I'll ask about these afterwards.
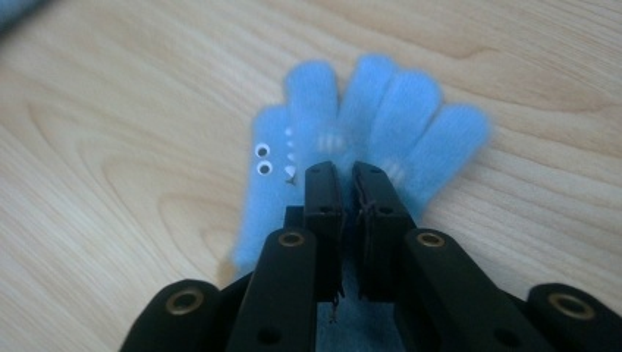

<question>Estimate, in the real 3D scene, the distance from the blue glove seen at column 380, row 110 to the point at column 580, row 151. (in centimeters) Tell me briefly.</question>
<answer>That's roughly 8.0 cm.</answer>
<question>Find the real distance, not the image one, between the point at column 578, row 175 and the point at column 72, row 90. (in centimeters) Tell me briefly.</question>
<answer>20.8 cm or so.</answer>
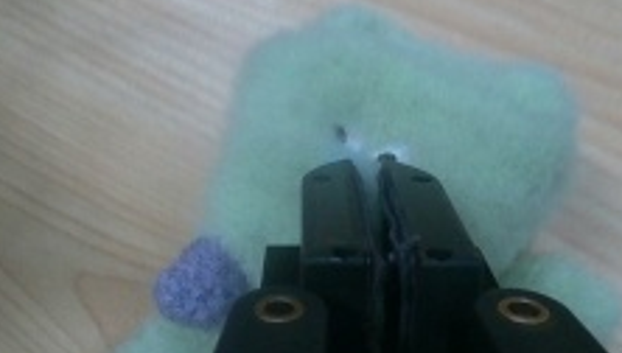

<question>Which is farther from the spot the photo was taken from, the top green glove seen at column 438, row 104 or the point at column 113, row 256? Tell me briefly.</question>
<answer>The point at column 113, row 256, I'd say.</answer>
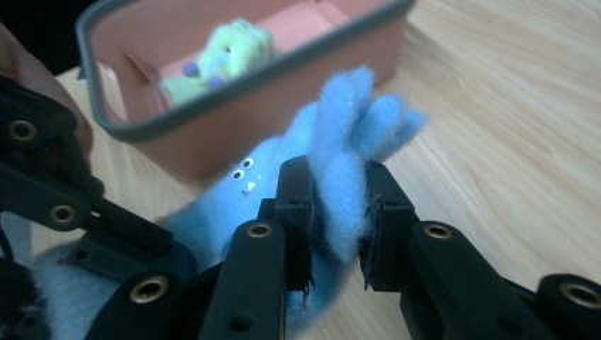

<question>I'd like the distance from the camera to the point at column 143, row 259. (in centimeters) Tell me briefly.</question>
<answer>About 8.1 cm.</answer>
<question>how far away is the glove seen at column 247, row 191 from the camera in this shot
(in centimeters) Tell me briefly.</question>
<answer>About 10.7 cm from the camera.</answer>
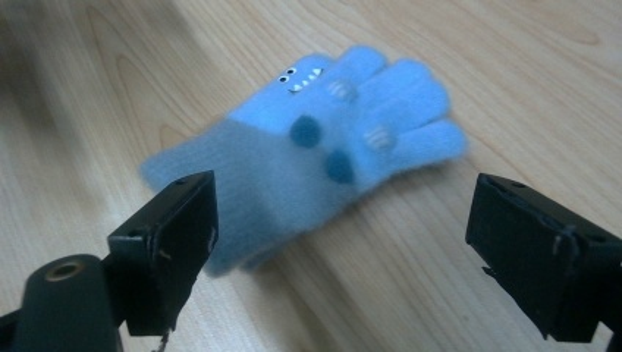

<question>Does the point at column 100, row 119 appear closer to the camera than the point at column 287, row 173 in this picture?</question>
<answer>No.</answer>
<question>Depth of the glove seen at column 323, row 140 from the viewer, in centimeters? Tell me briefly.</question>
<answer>That's 13.3 cm.</answer>
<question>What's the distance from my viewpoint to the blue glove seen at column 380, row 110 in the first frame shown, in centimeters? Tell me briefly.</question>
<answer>Roughly 11.0 cm from the viewpoint.</answer>
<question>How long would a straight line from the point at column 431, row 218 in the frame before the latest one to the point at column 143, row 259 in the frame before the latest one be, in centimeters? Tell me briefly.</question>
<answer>Approximately 20.1 cm.</answer>
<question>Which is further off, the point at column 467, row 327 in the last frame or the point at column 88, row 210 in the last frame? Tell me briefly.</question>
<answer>The point at column 88, row 210 in the last frame is the more distant one.</answer>
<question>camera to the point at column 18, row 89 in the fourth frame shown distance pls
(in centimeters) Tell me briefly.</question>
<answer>Approximately 17.9 cm.</answer>
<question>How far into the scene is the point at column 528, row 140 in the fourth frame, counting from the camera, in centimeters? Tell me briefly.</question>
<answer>15.7 cm.</answer>
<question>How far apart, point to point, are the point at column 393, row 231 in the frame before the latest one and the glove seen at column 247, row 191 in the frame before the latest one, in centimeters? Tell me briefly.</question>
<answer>Close to 5.3 cm.</answer>
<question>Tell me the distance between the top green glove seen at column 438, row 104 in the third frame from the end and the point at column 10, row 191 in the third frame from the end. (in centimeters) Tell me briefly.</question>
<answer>I'd say 12.9 cm.</answer>
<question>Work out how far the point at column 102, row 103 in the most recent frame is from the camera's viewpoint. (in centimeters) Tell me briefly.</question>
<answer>Around 17.4 cm.</answer>
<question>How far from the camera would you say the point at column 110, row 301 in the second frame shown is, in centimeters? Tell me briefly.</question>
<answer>The point at column 110, row 301 in the second frame shown sits about 15.4 cm away.</answer>
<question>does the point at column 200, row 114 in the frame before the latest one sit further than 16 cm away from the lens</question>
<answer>Yes.</answer>
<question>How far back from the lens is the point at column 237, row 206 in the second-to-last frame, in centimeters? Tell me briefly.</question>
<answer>10.5 cm, roughly.</answer>
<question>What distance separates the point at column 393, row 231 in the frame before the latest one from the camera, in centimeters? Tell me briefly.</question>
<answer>7.4 cm or so.</answer>
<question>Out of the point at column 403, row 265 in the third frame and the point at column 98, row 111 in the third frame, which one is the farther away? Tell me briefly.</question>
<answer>The point at column 98, row 111 in the third frame is deeper.</answer>
